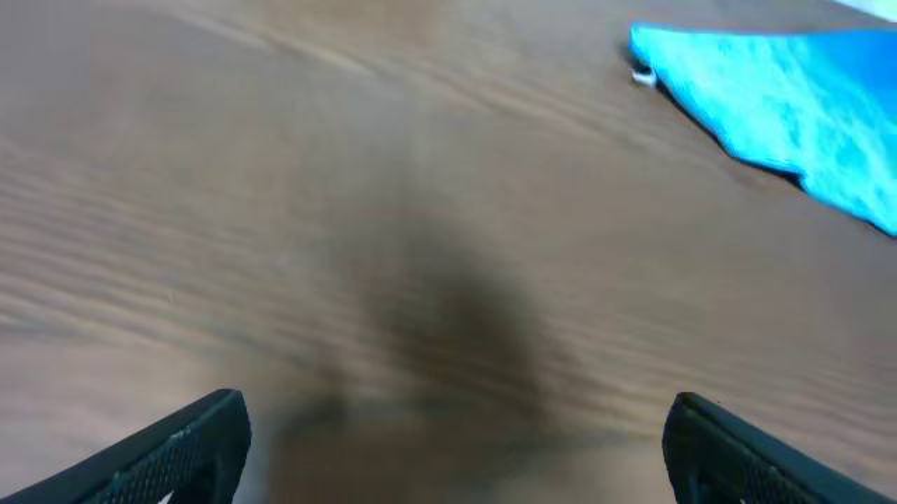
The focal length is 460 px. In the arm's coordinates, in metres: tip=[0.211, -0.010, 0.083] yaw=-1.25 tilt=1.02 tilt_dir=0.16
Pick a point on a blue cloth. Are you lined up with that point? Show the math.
Blue cloth: pixel (792, 93)
Spot straight below the gripper: (383, 462)
Error right in the picture ~ 0.323 m
Error up in the picture ~ 0.299 m
Picture right, in the arm's axes = (cos(yaw), sin(yaw)) = (cos(-1.25), sin(-1.25)) = (0.315, -0.949)
Picture up, in the arm's axes = (-sin(yaw), cos(yaw)) = (0.949, 0.315)
Move = error right * picture right + error up * picture up = 0.323 * (0.315, -0.949) + 0.299 * (0.949, 0.315) = (0.385, -0.212) m
New position = tip + move = (0.211, -0.010) + (0.385, -0.212) = (0.596, -0.222) m
Length of the move = sqrt(0.385**2 + (-0.212)**2) = 0.440 m
Lined up (within 0.02 m)? 0.440 >= 0.02, so no
